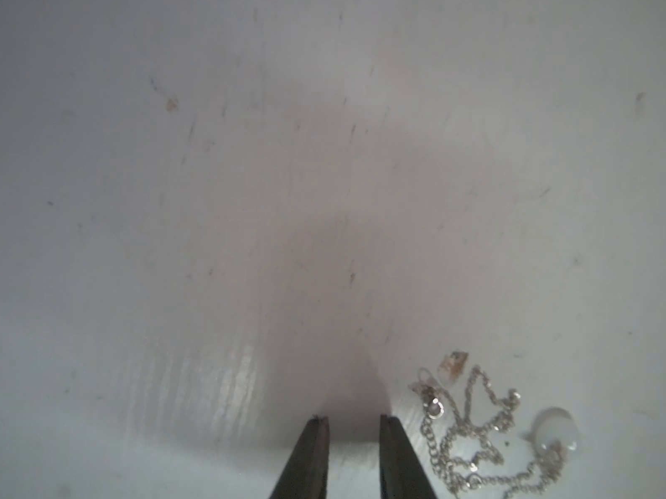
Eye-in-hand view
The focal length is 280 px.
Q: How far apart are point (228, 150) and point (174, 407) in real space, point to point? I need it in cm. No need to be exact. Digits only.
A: 8
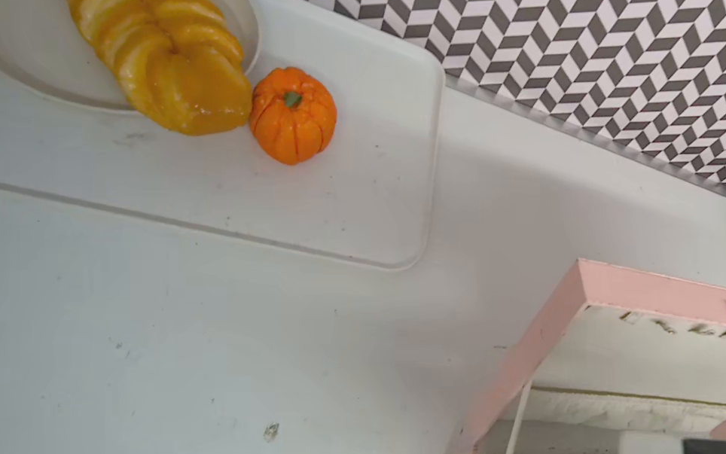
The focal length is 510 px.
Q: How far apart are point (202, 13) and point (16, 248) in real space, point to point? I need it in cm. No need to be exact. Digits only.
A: 22
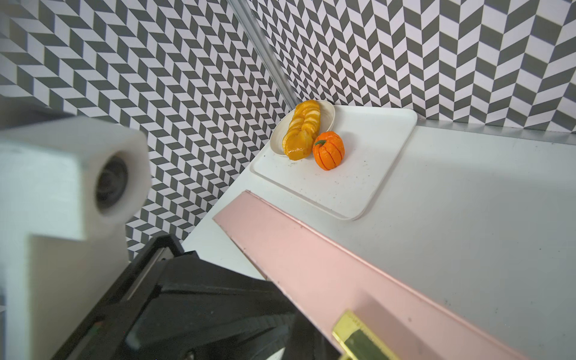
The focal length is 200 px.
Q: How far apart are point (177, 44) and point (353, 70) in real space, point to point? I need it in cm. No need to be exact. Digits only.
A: 40
